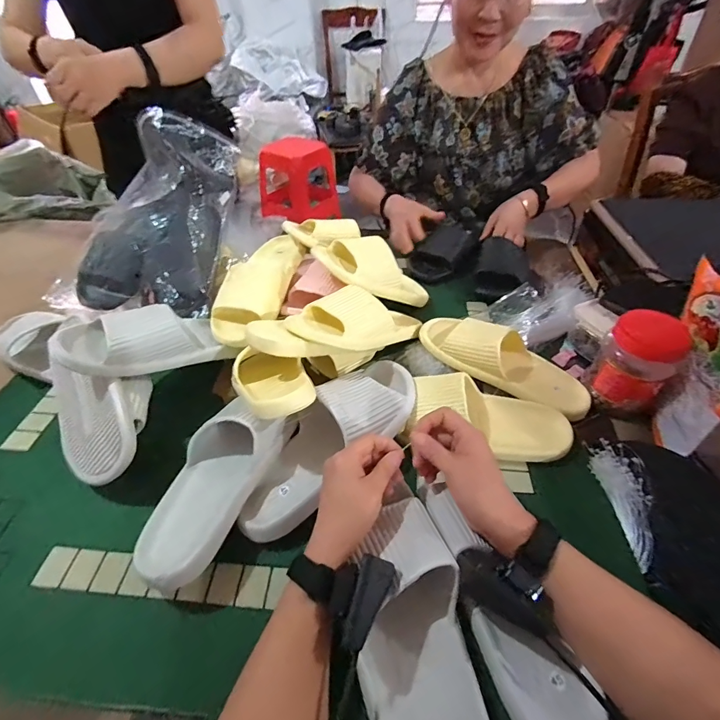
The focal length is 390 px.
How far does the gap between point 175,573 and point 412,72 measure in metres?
1.06

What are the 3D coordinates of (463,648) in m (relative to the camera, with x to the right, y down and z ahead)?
(0.093, 0.259, 0.353)

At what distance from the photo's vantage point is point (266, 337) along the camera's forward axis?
0.50 metres

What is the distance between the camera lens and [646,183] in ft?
3.61

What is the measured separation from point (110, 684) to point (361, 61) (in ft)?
9.48

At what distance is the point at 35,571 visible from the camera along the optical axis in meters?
0.42

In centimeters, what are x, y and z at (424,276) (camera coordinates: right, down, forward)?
(13.2, -17.1, 80.0)

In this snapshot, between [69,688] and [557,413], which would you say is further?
[557,413]

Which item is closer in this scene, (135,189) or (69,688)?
(69,688)

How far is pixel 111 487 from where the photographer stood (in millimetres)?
487

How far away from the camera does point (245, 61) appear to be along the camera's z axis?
2325 mm

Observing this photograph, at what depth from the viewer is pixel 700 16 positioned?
1.83 metres

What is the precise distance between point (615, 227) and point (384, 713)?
2.902 feet

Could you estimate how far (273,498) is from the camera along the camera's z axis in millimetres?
454

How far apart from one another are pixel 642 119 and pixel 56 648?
1.67 m

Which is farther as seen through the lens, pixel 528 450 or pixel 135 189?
pixel 135 189

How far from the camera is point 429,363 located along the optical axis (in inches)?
23.94

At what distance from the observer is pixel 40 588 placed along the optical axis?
1.324 feet

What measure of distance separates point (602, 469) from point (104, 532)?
591mm

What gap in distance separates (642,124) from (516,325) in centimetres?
95.5

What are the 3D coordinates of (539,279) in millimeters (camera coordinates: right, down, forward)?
(371, -168, 814)

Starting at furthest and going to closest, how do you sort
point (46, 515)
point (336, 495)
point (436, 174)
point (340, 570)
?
point (436, 174) > point (46, 515) > point (336, 495) > point (340, 570)

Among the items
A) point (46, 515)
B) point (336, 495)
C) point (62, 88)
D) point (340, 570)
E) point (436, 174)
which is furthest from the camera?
point (436, 174)
